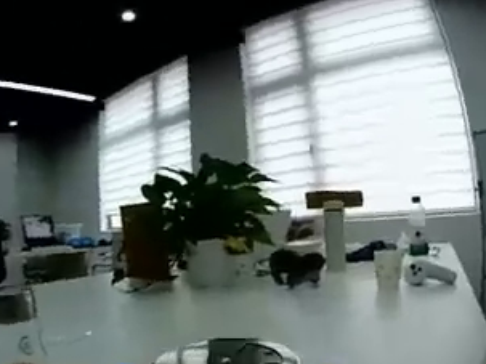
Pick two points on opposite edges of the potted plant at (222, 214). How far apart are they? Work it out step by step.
Actual size ≈ 30.3 cm
Opposite edges: (164, 240), (264, 197)
Size in pixels = sqrt((264 - 164)^2 + (240 - 197)^2) = 109 px
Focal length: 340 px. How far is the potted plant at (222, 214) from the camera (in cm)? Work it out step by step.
Depth = focal length * actual size / size in pixels = 340 * 30.3 / 109 = 94.5 cm
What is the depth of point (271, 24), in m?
2.606
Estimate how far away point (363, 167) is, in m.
2.240
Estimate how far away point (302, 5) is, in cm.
240.4
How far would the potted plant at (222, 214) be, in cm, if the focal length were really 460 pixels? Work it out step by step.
Depth = focal length * actual size / size in pixels = 460 * 30.3 / 109 = 127.9 cm
